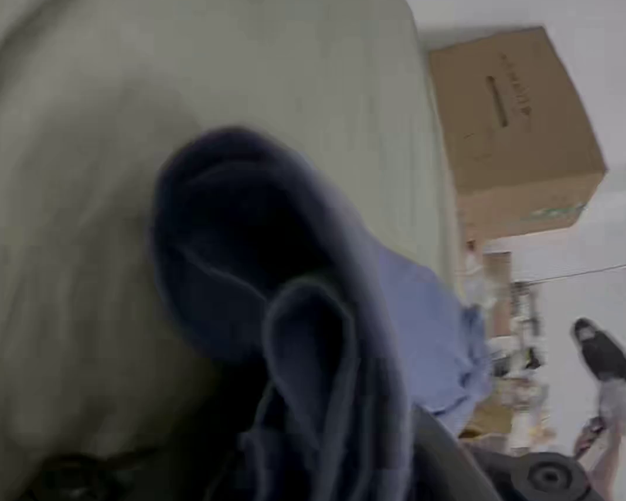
Q: Which is closer to where the photo was taken from, point (560, 80) or point (533, 209)? Reply in plain English.
A: The nearer one is point (560, 80).
Q: Let me know the depth of point (511, 121). I need it in m. Reply in plain English.
A: The camera is 0.855 meters from point (511, 121).
Q: How far is point (497, 153) from point (536, 94) (m)? Reply in plain English.
A: Roughly 0.254 meters in a straight line.
Q: Depth estimate for point (497, 153), please. I need it in m. Reply in plain English.
A: The camera is 0.866 meters from point (497, 153).
Q: From where this photo was taken, how far away is point (537, 194) (m)? Reply in plain English.
A: 0.868 meters.
Q: Is the separation between point (571, 92) and the camera under 0.31 meters? (Y/N)
A: N
Q: Depth of point (536, 94) from the viewer (m)? Reply in plain English.
A: 0.819 meters or so.
